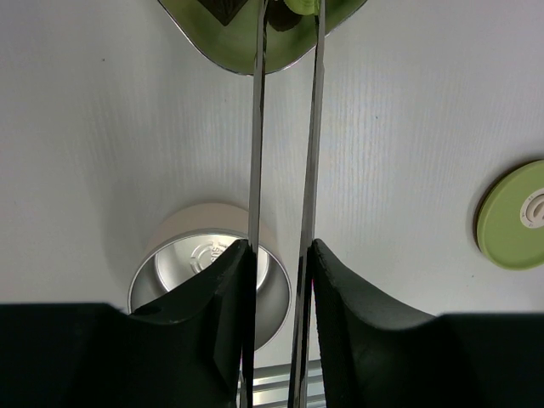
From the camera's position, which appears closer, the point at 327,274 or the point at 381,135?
the point at 327,274

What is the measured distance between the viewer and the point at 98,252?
0.911 feet

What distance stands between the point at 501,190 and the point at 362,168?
5.27 inches

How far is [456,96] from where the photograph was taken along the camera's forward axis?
277 millimetres

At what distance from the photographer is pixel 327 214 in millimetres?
299

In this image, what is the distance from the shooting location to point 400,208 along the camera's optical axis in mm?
309

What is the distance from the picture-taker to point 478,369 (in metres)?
0.030

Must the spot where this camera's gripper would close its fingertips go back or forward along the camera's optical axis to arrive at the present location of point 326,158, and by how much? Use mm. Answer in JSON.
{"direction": "forward", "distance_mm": 130}

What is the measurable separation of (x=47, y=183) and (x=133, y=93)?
3.81 inches

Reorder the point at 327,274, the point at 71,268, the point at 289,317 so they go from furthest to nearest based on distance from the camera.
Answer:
1. the point at 289,317
2. the point at 71,268
3. the point at 327,274

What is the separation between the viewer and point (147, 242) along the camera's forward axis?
0.922ft

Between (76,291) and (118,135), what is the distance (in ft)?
0.476

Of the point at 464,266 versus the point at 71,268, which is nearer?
the point at 71,268

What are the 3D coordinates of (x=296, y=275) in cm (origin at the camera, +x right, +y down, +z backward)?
(1.9, 6.9, -32.0)

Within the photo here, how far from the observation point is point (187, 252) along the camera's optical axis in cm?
28.9

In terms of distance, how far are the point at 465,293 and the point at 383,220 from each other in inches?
5.67

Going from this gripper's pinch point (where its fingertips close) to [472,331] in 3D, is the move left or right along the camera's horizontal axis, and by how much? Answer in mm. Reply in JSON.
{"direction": "right", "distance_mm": 18}

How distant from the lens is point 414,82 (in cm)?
26.7

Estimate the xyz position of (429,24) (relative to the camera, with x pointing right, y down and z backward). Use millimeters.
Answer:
(118, -139, -253)

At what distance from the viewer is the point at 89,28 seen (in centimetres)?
22.0

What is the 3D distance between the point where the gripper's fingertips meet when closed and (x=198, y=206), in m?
0.140

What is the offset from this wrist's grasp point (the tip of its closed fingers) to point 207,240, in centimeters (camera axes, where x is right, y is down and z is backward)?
(-6.0, 1.1, -13.5)

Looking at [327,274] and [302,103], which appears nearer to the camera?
[327,274]

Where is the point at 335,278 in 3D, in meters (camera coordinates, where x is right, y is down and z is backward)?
(0.017, 0.022, -0.098)

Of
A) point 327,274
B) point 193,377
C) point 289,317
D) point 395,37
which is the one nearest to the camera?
point 193,377

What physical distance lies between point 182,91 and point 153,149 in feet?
0.162

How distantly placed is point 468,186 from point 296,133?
0.176 m
